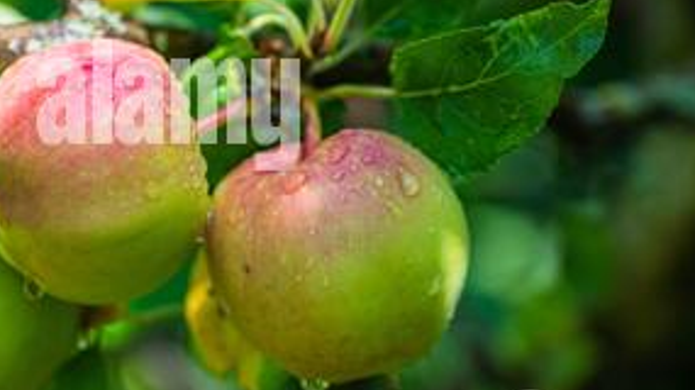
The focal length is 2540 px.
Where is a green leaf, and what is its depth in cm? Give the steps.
Pixel: (491, 81)
Endpoints: (403, 135), (608, 13)
Size in the image = sqrt((608 - 403)^2 + (135 - 13)^2) = 239 px
Actual size: about 5.3 cm
Depth = focal length * actual size / size in the image = 2540 * 5.3 / 239 = 56.3 cm
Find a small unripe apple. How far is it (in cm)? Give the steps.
Pixel: (91, 169)
Endpoints: (62, 45), (123, 301)
Size in the image = sqrt((123 - 62)^2 + (301 - 45)^2) = 263 px
Actual size: about 5.7 cm
Depth = focal length * actual size / size in the image = 2540 * 5.7 / 263 = 55.0 cm
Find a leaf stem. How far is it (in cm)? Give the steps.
Pixel: (357, 91)
Endpoints: (315, 96), (398, 93)
Size in the image = sqrt((398 - 315)^2 + (96 - 93)^2) = 83 px
Actual size: about 2.0 cm
Depth = focal length * actual size / size in the image = 2540 * 2.0 / 83 = 61.2 cm
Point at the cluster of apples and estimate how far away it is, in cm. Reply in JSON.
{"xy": [123, 240], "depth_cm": 54.4}
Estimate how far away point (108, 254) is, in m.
0.55
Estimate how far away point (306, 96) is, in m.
0.60
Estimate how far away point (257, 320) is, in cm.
55.7
